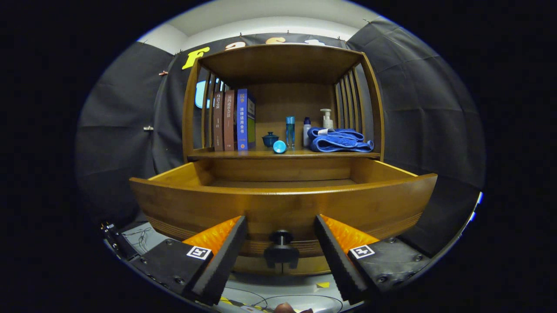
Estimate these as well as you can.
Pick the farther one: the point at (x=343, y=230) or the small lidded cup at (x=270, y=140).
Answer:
The small lidded cup at (x=270, y=140) is deeper.
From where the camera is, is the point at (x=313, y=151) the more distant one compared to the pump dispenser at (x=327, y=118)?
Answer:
No.
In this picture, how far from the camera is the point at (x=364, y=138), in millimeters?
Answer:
The depth is 371 mm.
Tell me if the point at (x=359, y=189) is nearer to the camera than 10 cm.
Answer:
No.
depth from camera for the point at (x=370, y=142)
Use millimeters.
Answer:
The depth is 338 mm.
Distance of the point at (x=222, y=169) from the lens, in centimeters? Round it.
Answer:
About 44 cm from the camera.
